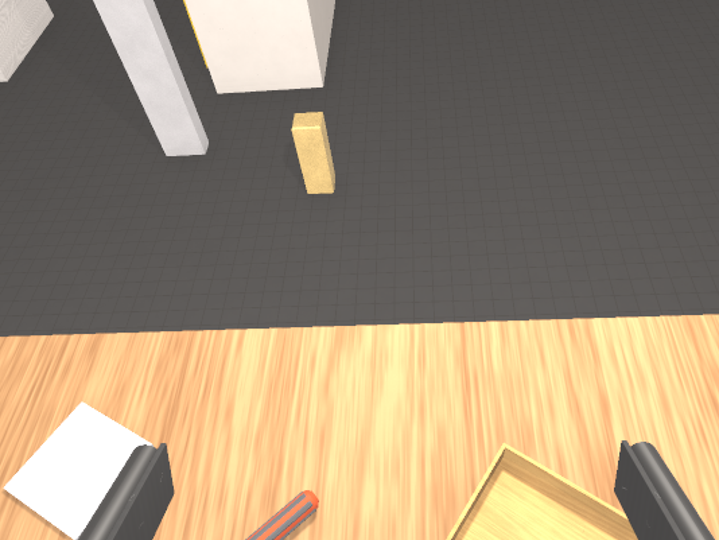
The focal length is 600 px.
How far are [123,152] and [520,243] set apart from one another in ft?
4.194

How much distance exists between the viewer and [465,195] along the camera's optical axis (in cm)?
165.7

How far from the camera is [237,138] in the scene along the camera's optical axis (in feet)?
6.339

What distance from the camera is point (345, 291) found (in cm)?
149.6

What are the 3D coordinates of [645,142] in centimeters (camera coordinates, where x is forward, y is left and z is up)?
(171.1, -83.3, 37.3)

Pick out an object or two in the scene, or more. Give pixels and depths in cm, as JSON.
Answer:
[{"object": "screwdriver", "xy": [265, 537], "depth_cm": 38.8}, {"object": "tile", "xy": [74, 469], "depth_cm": 44.5}]

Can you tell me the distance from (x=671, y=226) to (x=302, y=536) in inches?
55.70

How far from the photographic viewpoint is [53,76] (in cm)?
229.0

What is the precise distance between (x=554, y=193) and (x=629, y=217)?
20.5cm

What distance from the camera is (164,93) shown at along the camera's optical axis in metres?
1.722

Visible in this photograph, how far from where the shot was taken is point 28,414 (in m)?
0.483

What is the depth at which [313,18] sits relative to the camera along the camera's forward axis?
1.905 meters

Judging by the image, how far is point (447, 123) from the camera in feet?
6.114

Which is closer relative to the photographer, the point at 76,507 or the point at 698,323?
the point at 76,507

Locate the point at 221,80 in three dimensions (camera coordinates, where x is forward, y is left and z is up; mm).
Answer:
(2051, 467, 644)

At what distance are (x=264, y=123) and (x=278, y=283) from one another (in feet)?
2.217
